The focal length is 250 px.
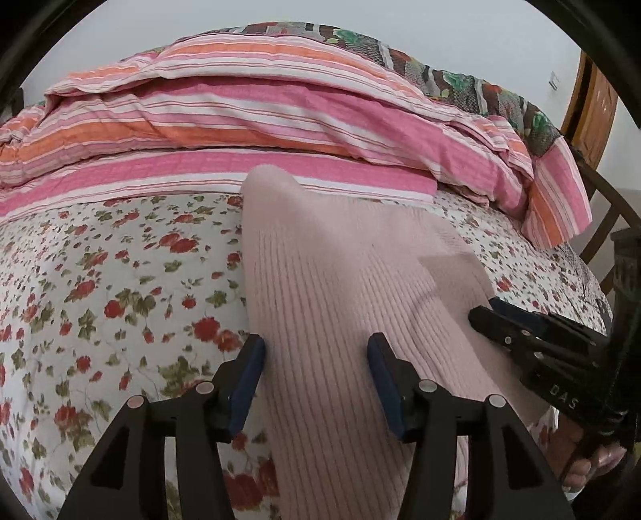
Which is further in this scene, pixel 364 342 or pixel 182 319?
pixel 182 319

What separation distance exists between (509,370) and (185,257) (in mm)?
267

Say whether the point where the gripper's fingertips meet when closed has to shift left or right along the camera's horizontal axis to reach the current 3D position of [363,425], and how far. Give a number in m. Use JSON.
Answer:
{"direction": "right", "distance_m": 0.021}

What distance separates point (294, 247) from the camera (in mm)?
162

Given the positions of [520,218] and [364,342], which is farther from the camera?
[520,218]

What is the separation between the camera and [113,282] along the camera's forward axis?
0.152 m

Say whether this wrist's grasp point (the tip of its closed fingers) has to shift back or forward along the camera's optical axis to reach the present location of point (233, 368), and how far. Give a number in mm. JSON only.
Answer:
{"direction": "back", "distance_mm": 42}

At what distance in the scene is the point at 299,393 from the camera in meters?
0.105

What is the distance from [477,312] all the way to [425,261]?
0.060m

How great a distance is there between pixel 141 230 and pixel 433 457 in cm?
28.0

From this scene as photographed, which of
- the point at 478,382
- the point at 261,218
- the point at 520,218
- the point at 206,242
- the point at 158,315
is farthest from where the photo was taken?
the point at 520,218

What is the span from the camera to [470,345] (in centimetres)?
13.3

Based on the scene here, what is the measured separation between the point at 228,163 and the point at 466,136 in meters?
0.444

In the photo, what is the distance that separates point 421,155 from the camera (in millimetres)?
352

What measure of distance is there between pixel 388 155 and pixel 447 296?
0.981ft

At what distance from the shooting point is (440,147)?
0.347m

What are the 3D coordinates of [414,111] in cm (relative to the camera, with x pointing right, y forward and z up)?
(16.1, 31.6, 27.6)

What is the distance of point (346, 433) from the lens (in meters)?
0.093

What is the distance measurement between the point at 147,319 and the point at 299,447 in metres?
0.129

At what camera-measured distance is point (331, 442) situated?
0.090 metres

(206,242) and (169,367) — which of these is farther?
(206,242)

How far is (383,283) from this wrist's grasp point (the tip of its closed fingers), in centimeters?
6.0

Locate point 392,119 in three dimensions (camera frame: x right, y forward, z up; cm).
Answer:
(11.6, 31.1, 24.6)

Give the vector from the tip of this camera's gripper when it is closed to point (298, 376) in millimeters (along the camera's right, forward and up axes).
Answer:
(-8, -21, -11)

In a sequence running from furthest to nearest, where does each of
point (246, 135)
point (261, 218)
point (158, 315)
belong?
point (246, 135) > point (261, 218) > point (158, 315)

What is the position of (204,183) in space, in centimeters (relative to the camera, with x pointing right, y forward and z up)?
(-14.1, 27.1, 12.0)

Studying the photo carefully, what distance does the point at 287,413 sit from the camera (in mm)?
100
